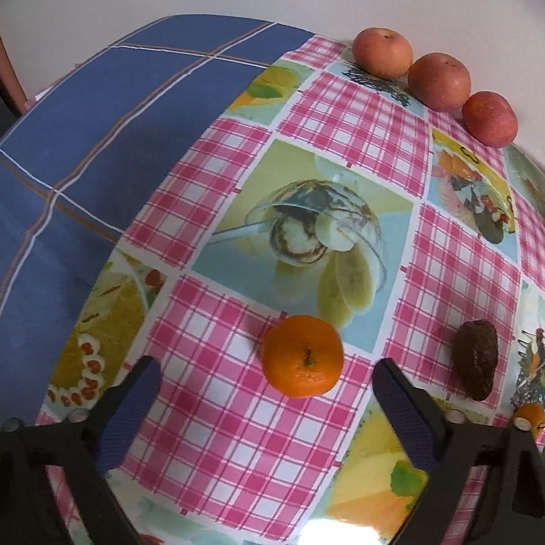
Q: Does the small orange located at [303, 351] measure wider than 3 inches across?
A: no
Q: Give the depth of the small orange located at [303, 351] relative to the camera. A rough figure will do.
A: 4 inches
